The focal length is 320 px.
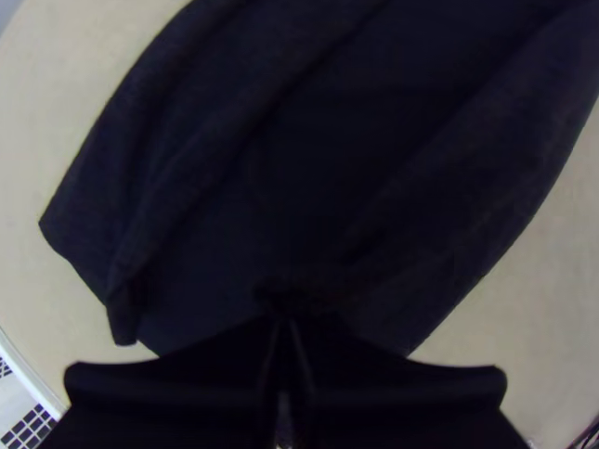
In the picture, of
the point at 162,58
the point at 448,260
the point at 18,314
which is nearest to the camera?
the point at 162,58

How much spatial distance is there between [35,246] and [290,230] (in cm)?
21.0

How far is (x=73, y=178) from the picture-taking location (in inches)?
6.72

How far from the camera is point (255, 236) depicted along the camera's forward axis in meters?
0.18

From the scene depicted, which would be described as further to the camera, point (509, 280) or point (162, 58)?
point (509, 280)

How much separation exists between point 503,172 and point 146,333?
25.5 cm

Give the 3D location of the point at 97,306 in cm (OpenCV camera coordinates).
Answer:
(-14.8, 6.0, 19.7)

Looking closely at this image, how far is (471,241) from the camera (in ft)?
0.56

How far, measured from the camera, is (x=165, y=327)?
7.59 inches

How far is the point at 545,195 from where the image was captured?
165 mm

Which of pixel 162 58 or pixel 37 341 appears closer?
pixel 162 58

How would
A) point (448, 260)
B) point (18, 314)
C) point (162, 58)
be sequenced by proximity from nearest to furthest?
1. point (162, 58)
2. point (448, 260)
3. point (18, 314)

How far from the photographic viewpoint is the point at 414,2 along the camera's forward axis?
0.521 ft

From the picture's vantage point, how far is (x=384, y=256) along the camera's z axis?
0.18m

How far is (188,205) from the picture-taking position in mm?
172

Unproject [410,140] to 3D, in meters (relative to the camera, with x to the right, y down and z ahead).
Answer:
(0.063, -0.048, 0.169)

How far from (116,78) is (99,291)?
15.0 cm

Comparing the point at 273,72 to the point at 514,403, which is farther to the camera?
the point at 514,403

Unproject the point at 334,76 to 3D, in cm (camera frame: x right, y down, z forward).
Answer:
(2.1, -8.3, 16.7)

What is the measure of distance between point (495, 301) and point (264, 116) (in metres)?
0.19

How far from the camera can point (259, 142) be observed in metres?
0.17

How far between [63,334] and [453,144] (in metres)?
0.32

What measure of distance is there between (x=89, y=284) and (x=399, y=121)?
0.23 meters
